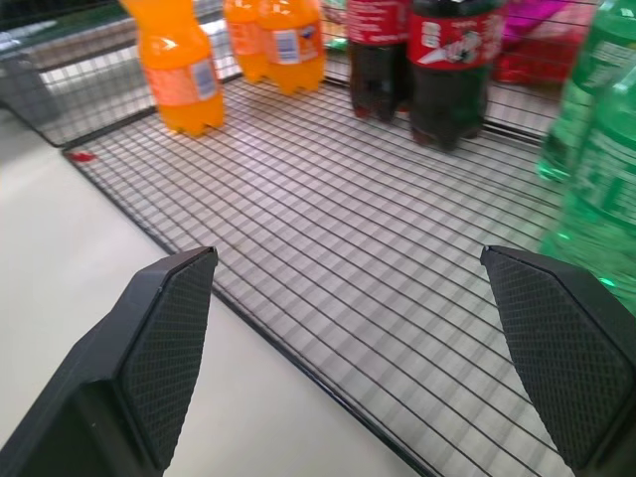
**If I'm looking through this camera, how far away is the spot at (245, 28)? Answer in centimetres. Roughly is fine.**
About 41 centimetres from the camera.

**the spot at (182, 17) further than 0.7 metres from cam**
No.

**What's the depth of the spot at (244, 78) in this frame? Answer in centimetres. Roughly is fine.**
Around 47 centimetres.

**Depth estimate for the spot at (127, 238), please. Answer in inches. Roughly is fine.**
11 inches or so.

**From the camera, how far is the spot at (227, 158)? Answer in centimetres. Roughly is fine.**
The depth is 34 centimetres.

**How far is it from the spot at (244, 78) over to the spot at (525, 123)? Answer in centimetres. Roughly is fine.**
About 31 centimetres, straight-line.

